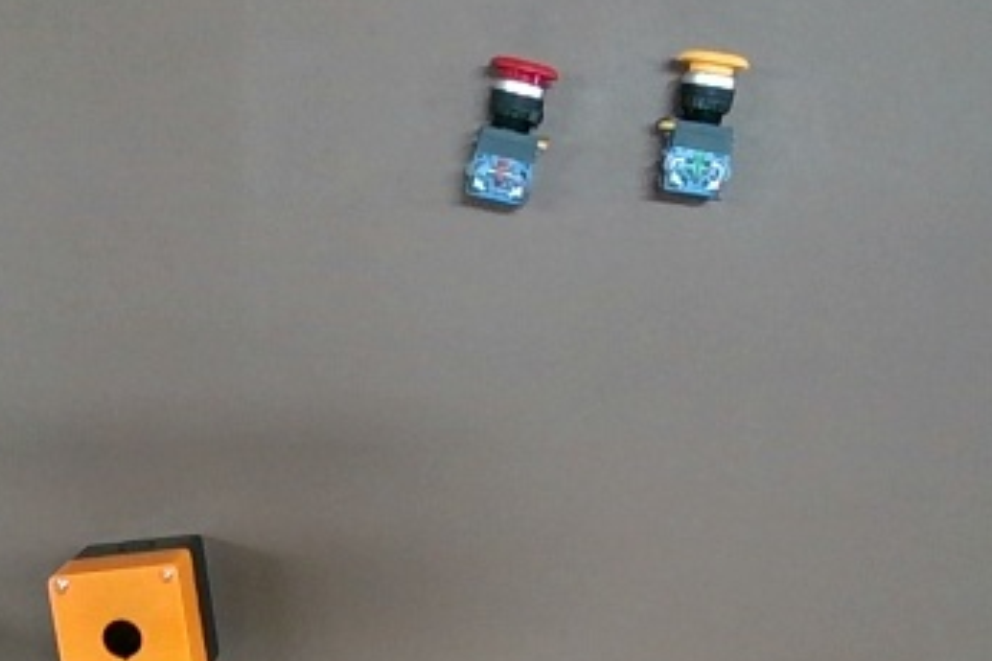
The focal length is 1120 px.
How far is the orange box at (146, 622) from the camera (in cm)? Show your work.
Actual size ≈ 8.2 cm
Opposite edges: (55, 631), (210, 617)
Apparent size = √((210 − 55)² + (631 − 617)²) = 156 px
Depth = focal length × actual size / apparent size = 1120 × 8.2 / 156 = 58.9 cm
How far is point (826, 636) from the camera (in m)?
0.663
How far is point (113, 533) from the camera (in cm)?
65.9
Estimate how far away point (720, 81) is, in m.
0.595
